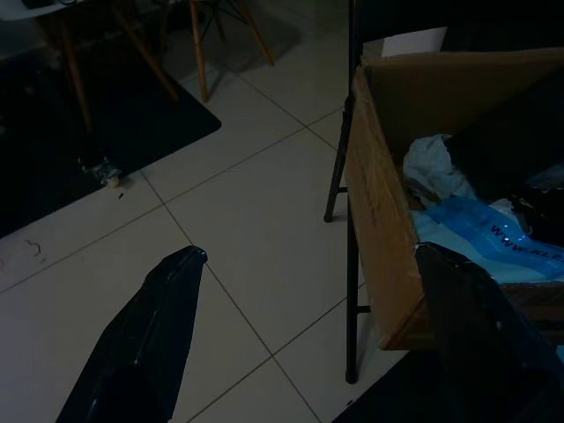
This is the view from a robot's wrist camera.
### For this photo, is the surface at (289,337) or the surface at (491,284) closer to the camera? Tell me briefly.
Pretty sure it's the surface at (491,284).

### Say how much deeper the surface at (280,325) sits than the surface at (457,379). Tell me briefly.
767 mm, approximately.

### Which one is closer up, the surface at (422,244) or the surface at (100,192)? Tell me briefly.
the surface at (422,244)

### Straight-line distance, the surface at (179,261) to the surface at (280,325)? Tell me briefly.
Just about 799 mm.

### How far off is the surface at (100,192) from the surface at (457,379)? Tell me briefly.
Estimated: 1202 mm.

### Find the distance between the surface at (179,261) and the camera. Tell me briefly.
It's about 93 mm away.

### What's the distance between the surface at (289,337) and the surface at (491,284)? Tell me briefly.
It comes to 804 mm.

